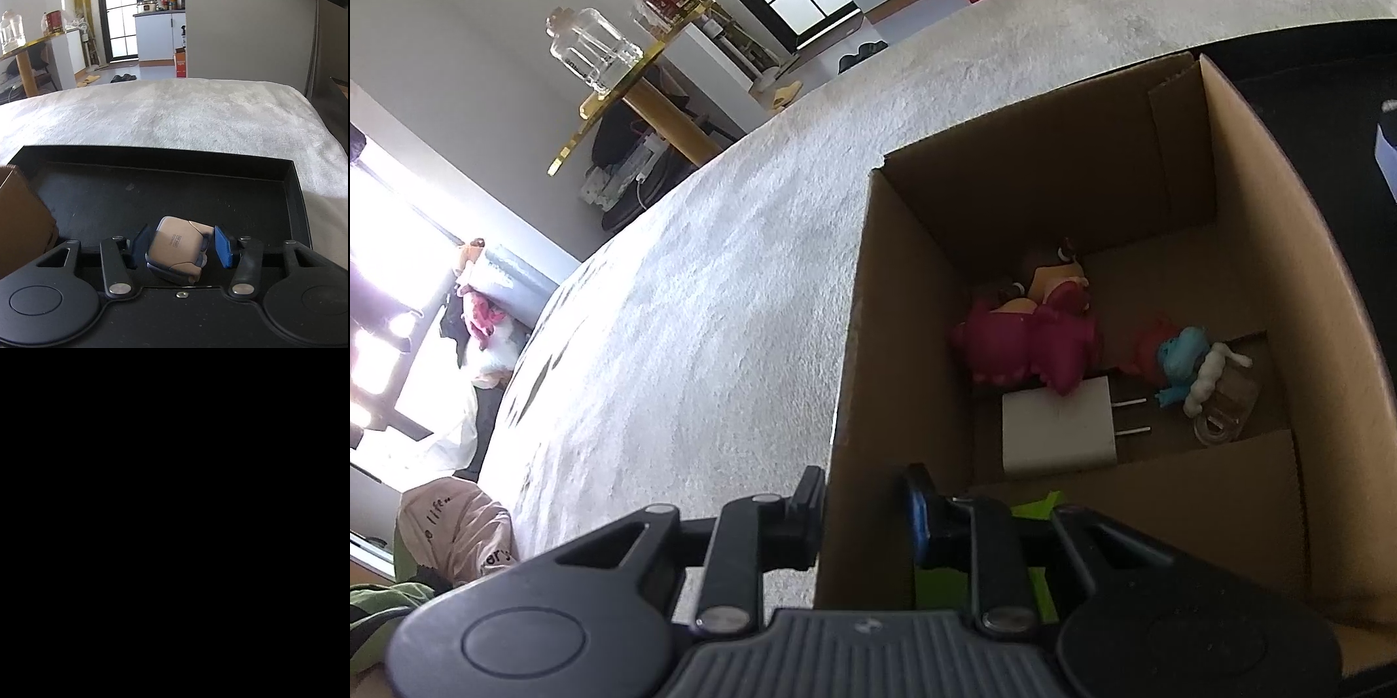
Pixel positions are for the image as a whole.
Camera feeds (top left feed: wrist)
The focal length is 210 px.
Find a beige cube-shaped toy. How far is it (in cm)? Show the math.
Location: (176, 253)
Endpoints: (151, 243), (207, 259)
Apparent span = sqrt((207 - 151)**2 + (259 - 243)**2) = 58 px
Real span ~ 3.3 cm
Depth = focal length * real span / apparent span = 210 * 3.3 / 58 = 11.9 cm
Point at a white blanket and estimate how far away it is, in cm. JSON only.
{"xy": [176, 114], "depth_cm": 37.7}
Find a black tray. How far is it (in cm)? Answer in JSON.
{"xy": [293, 195], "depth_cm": 18.7}
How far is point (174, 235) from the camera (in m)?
0.118
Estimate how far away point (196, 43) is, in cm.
114.3
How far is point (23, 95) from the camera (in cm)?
104.6
